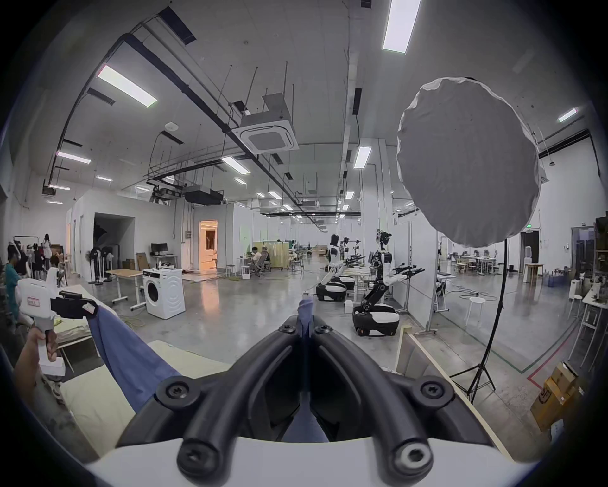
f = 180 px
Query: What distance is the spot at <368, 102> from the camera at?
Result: Approx. 3.72 meters
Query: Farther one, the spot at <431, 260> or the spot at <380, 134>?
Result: The spot at <380, 134>
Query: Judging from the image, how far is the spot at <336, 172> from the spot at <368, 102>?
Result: Approx. 3.77 meters
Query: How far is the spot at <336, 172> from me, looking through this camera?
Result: Approx. 7.41 meters
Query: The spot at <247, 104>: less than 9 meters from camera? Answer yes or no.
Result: Yes
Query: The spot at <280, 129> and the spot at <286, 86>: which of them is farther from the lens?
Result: The spot at <286, 86>
